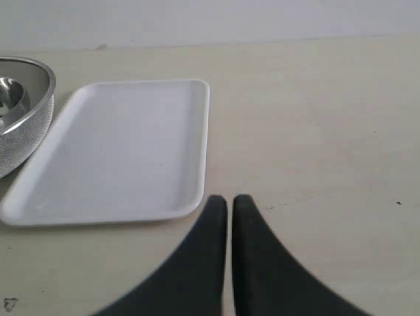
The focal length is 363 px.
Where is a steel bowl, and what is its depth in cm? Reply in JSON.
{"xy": [22, 109], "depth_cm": 38.4}
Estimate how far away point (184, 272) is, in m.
0.073
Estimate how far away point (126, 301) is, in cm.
6.2
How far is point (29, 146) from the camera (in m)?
0.389
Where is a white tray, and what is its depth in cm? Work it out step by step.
Location: (126, 146)
Edge pixels: (31, 155), (205, 149)
Apparent span = sqrt((205 - 31)^2 + (155 - 149)^2) = 174 px
True span: about 19.7 cm
Distance from the camera = focal length * true span / apparent span = 363 * 19.7 / 174 = 41.1 cm
